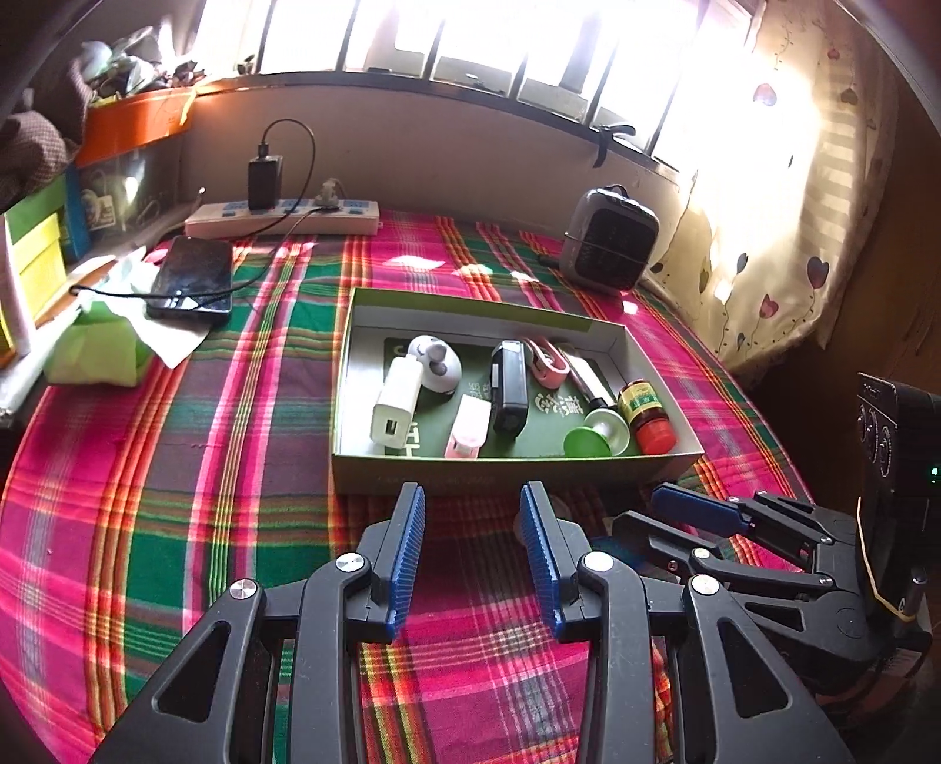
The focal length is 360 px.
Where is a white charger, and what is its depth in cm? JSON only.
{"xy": [393, 412], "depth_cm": 17.9}
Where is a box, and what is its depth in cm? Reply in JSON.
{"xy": [383, 319], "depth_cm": 26.7}
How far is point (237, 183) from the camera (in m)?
0.417
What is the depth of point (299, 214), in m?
0.355
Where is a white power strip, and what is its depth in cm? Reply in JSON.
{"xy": [357, 218], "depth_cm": 38.2}
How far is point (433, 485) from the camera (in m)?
0.176
